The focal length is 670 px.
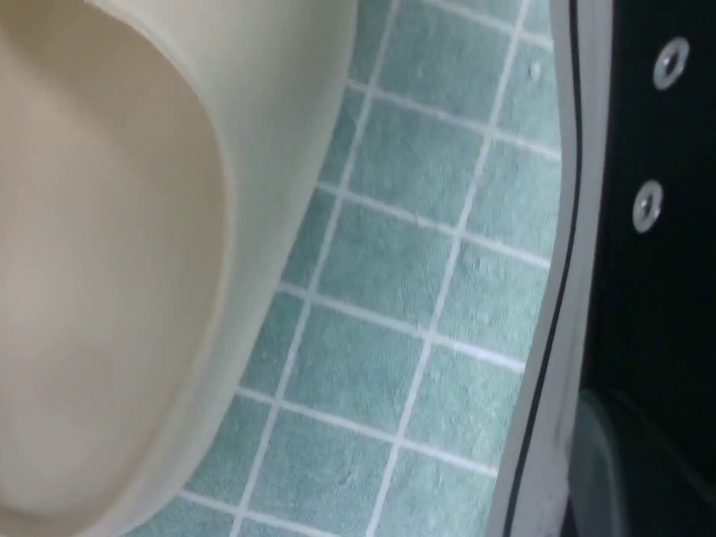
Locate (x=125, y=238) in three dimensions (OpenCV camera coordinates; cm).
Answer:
(-8.0, -1.0, 23.2)

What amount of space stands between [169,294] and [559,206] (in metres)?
0.150

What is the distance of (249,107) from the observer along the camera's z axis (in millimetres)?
189

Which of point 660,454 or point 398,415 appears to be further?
point 398,415

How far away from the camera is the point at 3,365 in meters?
0.223

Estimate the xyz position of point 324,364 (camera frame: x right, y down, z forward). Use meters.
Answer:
(-0.013, 0.036, 0.256)

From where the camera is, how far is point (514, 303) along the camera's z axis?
10.38 inches

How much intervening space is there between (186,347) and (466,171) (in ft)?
0.406

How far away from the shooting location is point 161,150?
22.8cm

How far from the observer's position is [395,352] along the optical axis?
0.259m

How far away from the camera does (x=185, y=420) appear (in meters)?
0.211

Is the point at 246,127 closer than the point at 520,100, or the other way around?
the point at 246,127

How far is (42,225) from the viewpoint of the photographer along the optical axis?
0.722 feet

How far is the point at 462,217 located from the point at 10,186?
15.7cm

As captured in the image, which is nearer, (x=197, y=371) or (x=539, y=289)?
(x=197, y=371)

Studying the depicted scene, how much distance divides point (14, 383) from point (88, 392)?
23 mm

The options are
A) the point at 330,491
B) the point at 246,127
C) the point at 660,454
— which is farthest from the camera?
the point at 330,491

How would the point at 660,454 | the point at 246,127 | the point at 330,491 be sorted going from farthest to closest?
the point at 330,491 > the point at 246,127 > the point at 660,454

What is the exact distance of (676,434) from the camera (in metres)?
0.103

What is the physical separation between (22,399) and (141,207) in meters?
0.075

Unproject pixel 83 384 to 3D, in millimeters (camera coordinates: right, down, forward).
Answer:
(-94, 40, 230)

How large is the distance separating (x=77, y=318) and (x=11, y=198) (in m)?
0.045

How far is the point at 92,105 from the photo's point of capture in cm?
22.2
